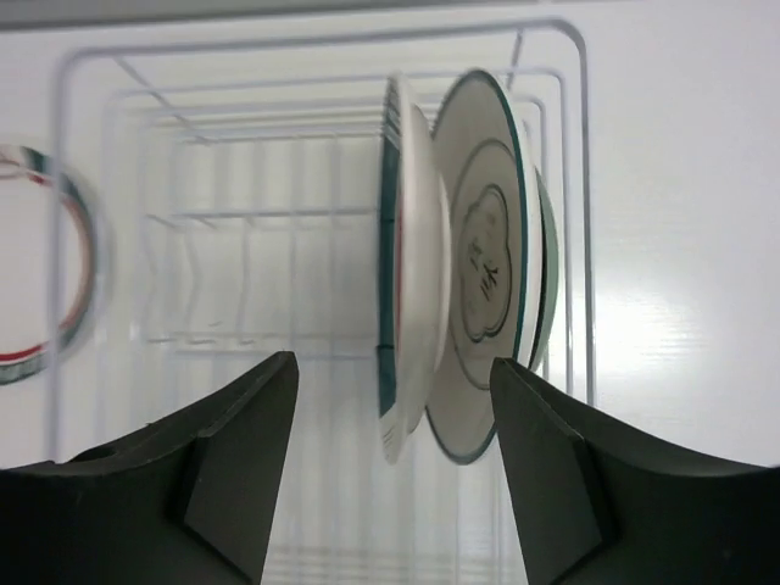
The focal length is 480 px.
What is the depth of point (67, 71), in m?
0.406
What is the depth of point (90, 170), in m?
0.402
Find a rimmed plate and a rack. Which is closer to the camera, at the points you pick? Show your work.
Rimmed plate: pixel (480, 140), depth ≈ 23.5 cm
Rack: pixel (421, 521), depth ≈ 36.2 cm
Depths: 23.5 < 36.2
Answer: rimmed plate
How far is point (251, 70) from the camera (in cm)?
39.2
